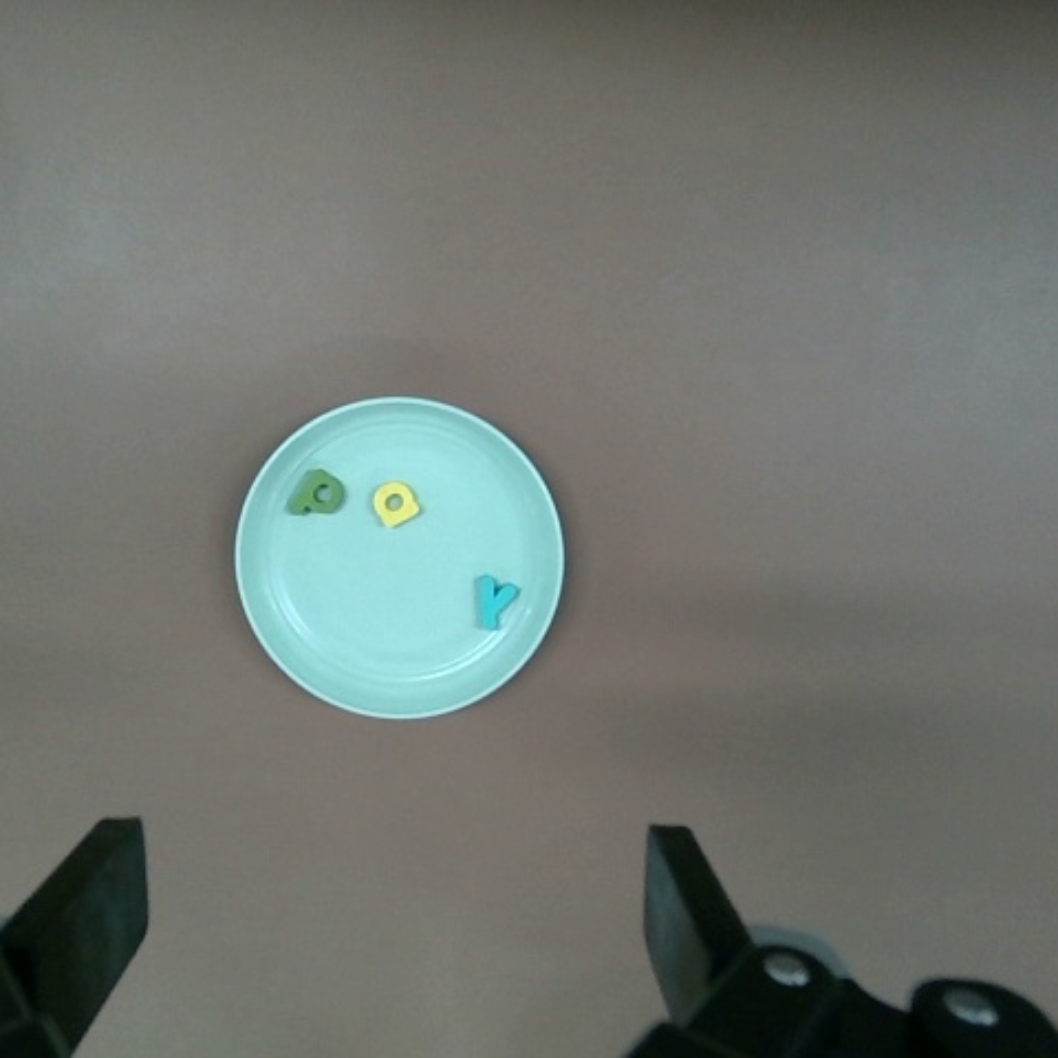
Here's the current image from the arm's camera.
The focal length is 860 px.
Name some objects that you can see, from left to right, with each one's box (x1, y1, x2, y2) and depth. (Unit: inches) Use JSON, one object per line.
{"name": "turquoise plate", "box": [236, 397, 564, 719], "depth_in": 21.3}
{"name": "green letter", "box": [287, 469, 346, 516], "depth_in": 20.9}
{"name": "yellow letter", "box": [373, 481, 421, 529], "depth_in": 21.0}
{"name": "blue letter", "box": [476, 575, 520, 630], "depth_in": 21.2}

